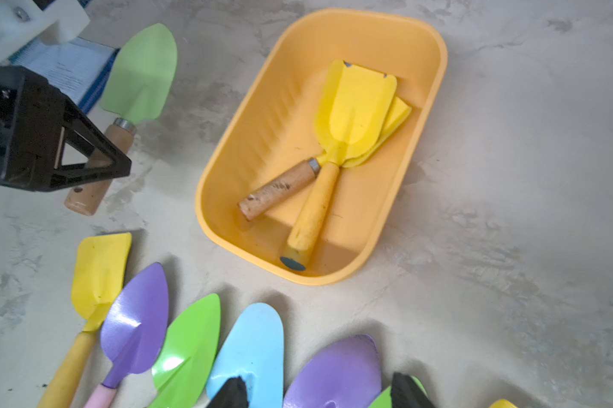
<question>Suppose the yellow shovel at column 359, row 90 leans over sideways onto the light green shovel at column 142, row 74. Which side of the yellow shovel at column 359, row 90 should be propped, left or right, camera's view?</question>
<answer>Left</answer>
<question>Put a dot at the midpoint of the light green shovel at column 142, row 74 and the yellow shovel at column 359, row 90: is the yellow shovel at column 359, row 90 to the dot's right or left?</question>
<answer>Right</answer>
